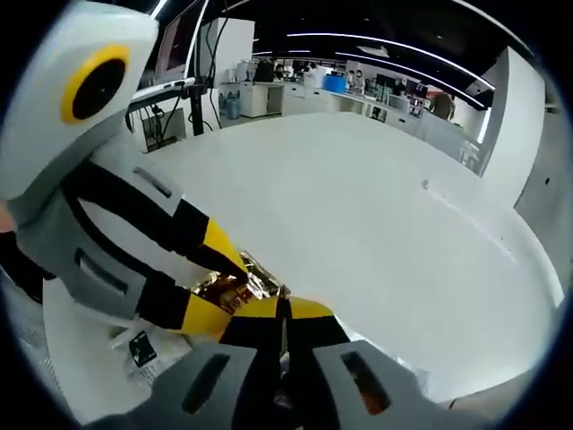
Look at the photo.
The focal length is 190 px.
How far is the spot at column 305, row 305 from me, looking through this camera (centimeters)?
I'd estimate 9.4 cm.
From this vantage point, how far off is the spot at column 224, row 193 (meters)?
About 0.212 m.
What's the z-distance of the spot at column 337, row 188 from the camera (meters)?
0.238 m or so.
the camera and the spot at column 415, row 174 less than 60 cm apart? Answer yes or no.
yes
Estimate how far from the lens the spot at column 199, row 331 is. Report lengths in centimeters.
7.1 cm or so.
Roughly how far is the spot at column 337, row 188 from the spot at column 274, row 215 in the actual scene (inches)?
Close to 3.9 in.
